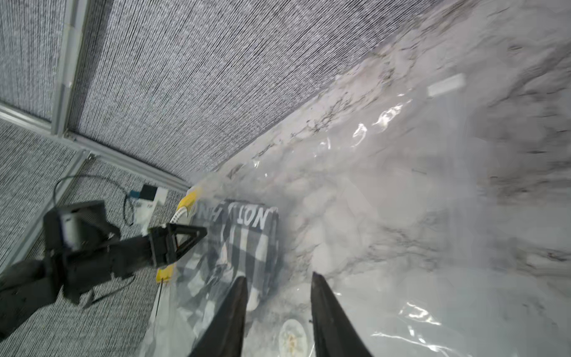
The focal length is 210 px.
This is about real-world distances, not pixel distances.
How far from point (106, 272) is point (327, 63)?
1.912 feet

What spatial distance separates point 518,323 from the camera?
0.194 m

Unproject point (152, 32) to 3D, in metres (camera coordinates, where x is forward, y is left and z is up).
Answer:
(0.476, 0.319, 0.324)

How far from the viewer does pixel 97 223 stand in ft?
1.000

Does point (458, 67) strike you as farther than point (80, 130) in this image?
No

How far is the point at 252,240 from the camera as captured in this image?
38.5cm

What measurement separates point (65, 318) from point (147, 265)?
574 mm

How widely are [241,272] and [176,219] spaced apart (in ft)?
1.754

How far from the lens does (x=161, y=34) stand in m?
0.478

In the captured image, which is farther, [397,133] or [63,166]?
[63,166]

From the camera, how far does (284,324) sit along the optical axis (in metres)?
0.353

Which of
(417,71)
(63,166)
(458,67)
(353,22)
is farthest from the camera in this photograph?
(63,166)

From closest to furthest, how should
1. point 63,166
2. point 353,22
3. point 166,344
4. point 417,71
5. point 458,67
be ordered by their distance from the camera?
point 458,67
point 417,71
point 353,22
point 166,344
point 63,166

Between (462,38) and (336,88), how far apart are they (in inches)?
8.84

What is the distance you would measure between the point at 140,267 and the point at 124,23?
1.659 feet

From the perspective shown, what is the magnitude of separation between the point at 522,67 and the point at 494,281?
0.235 m

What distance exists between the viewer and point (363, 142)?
1.240 feet

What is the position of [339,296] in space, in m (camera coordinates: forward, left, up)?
(0.309, -0.077, -0.156)

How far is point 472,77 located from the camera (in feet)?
0.953

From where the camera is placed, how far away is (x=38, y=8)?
424 millimetres

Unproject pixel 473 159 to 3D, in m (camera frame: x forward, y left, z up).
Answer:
(0.257, -0.224, 0.022)

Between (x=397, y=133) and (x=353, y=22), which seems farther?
(x=353, y=22)

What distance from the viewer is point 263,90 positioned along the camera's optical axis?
23.11 inches
